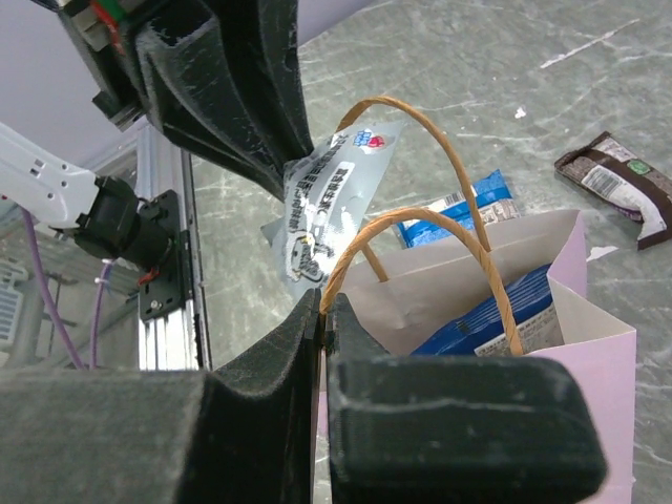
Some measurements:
Operator: Checking: how far is point 454,105 from my camera right now? Measure in cm.
Robot: It's roughly 49.1 centimetres from the lens.
Operator: Let me know the depth of point 300,331. Measure in cm.
Robot: Depth: 10.3 centimetres.
Operator: what is the distance from camera to point 71,186 minus the distance to point 173,26
Measure in cm.
Robot: My estimate is 32.9 centimetres.
Operator: So which is further, point 114,69 or point 184,74?
Robot: Point 114,69 is further away.
Operator: What's the camera's distance to point 209,238? Measure in cm.
Robot: Somewhere near 56.8 centimetres.
Operator: Please estimate how far point 209,238 lies from point 114,69. Measure in cm.
Robot: Around 42.8 centimetres, point to point.
Operator: What's the as-the-crow-flies distance from point 173,26 to point 454,105? Measure in cm.
Robot: It's about 43.1 centimetres.
